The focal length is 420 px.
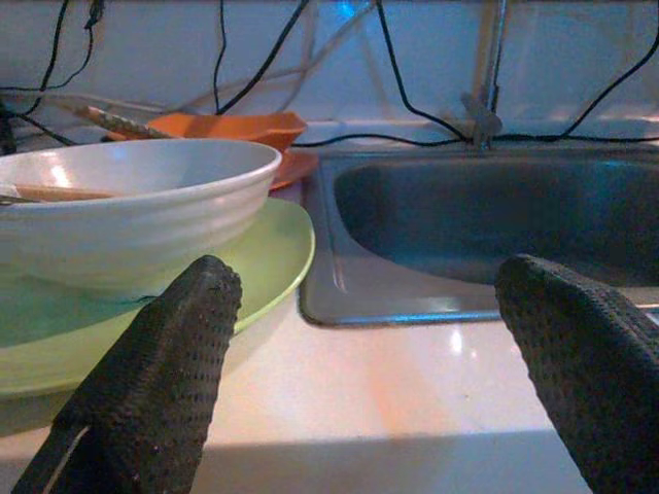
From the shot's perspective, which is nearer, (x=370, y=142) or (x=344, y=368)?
(x=344, y=368)

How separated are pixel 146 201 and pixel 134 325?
10.0cm

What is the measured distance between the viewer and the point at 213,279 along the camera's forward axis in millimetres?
90

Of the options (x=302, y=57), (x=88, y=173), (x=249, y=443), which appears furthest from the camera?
(x=302, y=57)

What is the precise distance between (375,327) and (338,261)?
0.238 feet

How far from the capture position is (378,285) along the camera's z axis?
0.243 metres

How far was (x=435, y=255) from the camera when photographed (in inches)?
22.78

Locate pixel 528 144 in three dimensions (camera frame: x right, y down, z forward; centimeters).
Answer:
(28.4, -14.8, 61.0)

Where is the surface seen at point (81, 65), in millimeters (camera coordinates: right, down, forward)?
(-332, -237, 546)

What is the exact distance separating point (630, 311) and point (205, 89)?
0.585m

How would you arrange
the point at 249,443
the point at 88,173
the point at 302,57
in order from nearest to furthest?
1. the point at 249,443
2. the point at 88,173
3. the point at 302,57

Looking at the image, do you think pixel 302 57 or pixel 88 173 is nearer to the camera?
pixel 88 173

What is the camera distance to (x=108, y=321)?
0.625 ft

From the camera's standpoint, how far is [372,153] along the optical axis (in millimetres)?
566

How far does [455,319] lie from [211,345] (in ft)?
0.514

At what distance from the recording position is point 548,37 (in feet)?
1.858

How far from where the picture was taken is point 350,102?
1.934ft

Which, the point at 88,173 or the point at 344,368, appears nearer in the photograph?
the point at 344,368

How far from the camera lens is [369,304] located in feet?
0.734

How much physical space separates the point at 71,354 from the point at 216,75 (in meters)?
0.476

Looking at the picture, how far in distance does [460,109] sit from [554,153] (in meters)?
0.141

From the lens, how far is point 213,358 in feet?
0.272

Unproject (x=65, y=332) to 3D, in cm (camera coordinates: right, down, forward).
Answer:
(-11.7, 3.8, 18.0)
